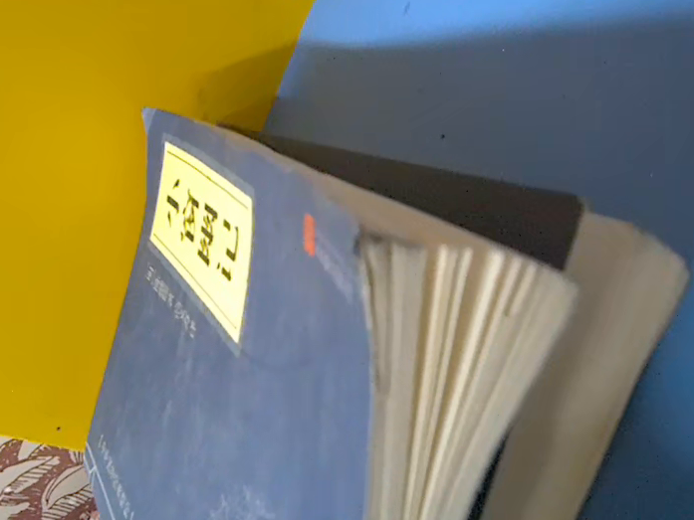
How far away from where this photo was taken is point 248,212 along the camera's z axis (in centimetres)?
15.3

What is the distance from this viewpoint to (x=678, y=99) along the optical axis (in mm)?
120

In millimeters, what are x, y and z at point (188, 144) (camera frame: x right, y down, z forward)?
(-44, -30, 198)

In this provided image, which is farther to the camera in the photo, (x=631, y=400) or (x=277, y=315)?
(x=277, y=315)

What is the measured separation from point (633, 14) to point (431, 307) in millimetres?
87

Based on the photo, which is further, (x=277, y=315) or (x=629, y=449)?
(x=277, y=315)

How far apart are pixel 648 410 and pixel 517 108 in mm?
74

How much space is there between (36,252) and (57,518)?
0.551 m

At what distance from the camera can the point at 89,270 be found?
0.796 ft

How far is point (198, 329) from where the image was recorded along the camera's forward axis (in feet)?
0.595

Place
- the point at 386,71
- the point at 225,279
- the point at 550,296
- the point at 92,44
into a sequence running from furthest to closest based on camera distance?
the point at 92,44 → the point at 386,71 → the point at 225,279 → the point at 550,296

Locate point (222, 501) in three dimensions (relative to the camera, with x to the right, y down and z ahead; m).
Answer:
(-0.028, 0.052, 0.149)

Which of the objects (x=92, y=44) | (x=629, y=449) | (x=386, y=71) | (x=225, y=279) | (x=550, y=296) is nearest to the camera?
(x=550, y=296)

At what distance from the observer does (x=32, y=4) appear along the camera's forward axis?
0.220 meters

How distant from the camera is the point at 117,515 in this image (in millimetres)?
212

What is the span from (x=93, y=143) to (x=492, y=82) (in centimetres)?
13.9

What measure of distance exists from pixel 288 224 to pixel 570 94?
0.210ft

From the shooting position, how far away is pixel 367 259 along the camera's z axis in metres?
0.084

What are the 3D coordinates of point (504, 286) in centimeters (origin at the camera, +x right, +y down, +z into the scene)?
(1.9, 0.3, 8.2)

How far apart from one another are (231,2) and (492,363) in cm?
20.1

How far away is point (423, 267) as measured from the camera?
8.2cm

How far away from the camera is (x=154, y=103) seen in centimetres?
24.3

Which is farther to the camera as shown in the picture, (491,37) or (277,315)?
(491,37)
